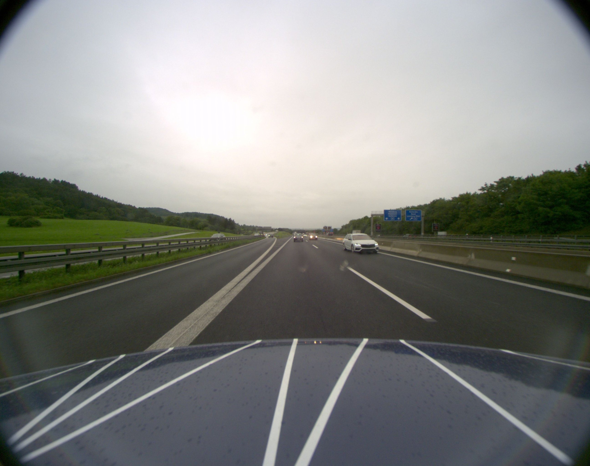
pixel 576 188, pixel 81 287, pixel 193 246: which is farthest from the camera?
pixel 576 188

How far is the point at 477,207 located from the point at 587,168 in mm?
18832

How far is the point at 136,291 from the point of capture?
6.49 metres

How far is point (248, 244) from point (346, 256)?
21.4 metres

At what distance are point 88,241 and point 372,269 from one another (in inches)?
2204

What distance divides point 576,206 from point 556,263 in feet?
156

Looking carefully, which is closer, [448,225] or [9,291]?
[9,291]

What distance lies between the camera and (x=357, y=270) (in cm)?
895

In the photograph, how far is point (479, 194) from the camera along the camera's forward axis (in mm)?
53323

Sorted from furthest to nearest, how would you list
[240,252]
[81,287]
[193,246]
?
[240,252] → [193,246] → [81,287]

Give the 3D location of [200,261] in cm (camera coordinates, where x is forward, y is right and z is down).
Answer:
(1330, -614, 169)

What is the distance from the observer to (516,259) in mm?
6802

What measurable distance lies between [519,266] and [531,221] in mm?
47714

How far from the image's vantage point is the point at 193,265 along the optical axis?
1152cm

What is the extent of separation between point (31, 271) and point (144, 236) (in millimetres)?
59759

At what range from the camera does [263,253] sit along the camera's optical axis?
692 inches

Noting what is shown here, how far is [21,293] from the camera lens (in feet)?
19.1

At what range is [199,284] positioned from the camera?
7.19 meters

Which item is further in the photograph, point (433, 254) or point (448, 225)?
point (448, 225)

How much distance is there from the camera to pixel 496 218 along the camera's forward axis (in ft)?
149

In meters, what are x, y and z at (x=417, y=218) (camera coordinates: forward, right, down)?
(64.71, 37.88, -5.27)

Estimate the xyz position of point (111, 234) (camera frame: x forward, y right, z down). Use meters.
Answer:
(59.38, -52.98, -0.28)

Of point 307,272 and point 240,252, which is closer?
point 307,272
